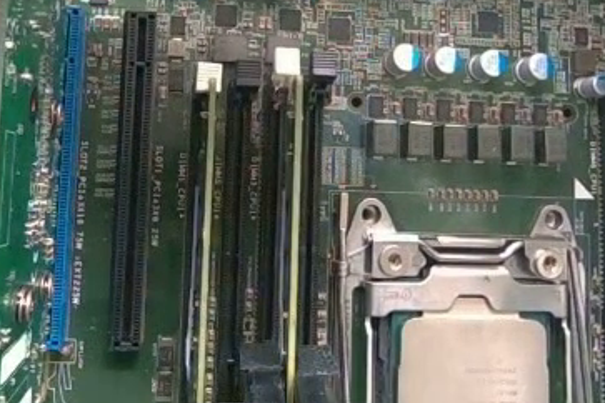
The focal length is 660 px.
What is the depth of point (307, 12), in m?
0.194
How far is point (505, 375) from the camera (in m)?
0.183
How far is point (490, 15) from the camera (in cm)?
19.9
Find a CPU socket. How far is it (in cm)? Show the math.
Location: (470, 330)
Edge pixels: (341, 324), (587, 333)
Span in the image = √((587 − 341)² + (333 − 324)²) = 246 px
Physical span ≈ 7.4 cm
Distance from the camera = focal length × physical span ÷ span in the image = 660 × 7.4 ÷ 246 = 19.9 cm
